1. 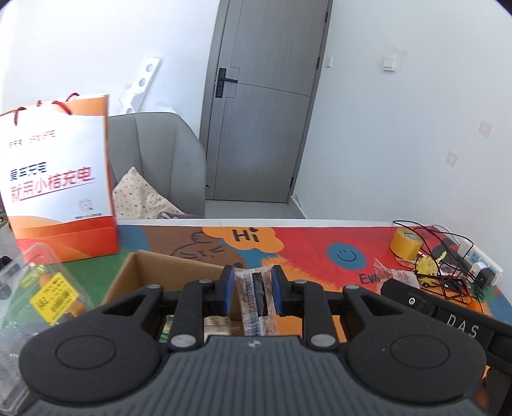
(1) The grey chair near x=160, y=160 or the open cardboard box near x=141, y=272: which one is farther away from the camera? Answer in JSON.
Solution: {"value": "grey chair"}
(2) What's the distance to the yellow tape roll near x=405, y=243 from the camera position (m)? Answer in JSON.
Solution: {"value_m": 0.48}
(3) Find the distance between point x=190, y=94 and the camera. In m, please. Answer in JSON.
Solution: {"value_m": 1.55}
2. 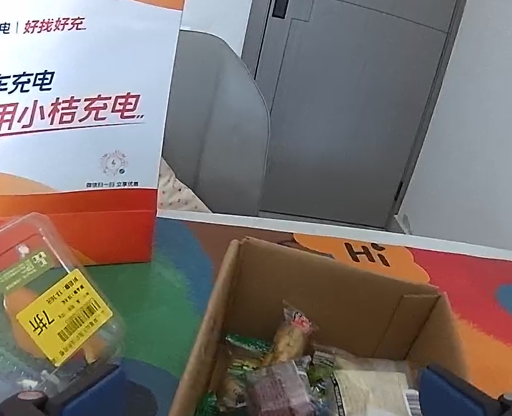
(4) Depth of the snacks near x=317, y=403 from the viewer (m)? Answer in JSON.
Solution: {"value_m": 0.24}
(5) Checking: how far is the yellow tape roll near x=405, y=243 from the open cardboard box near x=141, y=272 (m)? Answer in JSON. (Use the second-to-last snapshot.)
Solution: {"value_m": 0.55}
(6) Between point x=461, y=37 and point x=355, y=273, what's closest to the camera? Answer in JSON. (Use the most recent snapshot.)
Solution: {"value": "point x=355, y=273"}
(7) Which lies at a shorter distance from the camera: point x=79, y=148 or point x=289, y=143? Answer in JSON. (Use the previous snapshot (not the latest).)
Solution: {"value": "point x=79, y=148"}
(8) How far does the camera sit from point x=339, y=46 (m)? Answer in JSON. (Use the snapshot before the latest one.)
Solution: {"value_m": 1.33}
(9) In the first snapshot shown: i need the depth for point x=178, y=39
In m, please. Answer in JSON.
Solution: {"value_m": 1.31}
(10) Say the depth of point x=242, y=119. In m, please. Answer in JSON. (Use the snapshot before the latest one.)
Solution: {"value_m": 1.75}
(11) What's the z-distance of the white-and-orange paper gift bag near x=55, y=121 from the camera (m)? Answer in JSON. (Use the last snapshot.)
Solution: {"value_m": 0.35}
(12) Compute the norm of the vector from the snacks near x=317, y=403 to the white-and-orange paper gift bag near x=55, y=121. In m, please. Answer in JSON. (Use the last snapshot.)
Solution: {"value_m": 0.29}
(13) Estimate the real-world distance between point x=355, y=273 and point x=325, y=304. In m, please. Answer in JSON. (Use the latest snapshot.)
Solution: {"value_m": 0.03}
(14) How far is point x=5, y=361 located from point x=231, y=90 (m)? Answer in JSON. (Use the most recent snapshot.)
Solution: {"value_m": 0.79}
